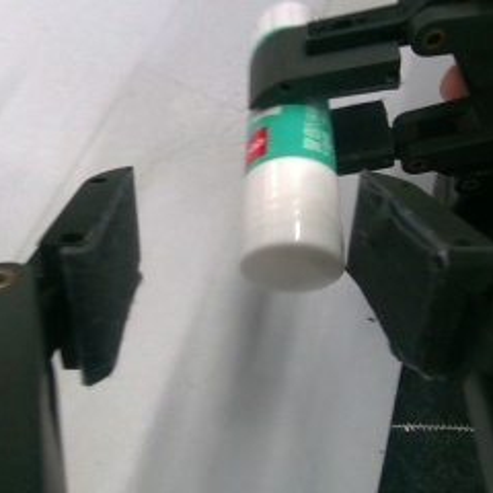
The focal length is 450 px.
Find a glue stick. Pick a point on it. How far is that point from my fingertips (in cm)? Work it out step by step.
Where the fingertips would meet: at (235, 227), depth ≈ 10.8 cm
Glue stick: at (292, 229), depth ≈ 10.2 cm
Ahead = object depth − fingertip depth = 10.2 − 10.8 = -0.6 cm
Right of the fingertips ≈ 1.3 cm
Down from the fingertips ≈ 0.1 cm
Distance = √(ahead² + right² + down²) = √((-0.6)² + 1.3² + 0.1²) = 1.4 cm
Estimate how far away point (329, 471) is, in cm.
20.5
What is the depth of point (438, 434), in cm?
21.0
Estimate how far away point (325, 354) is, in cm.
22.6
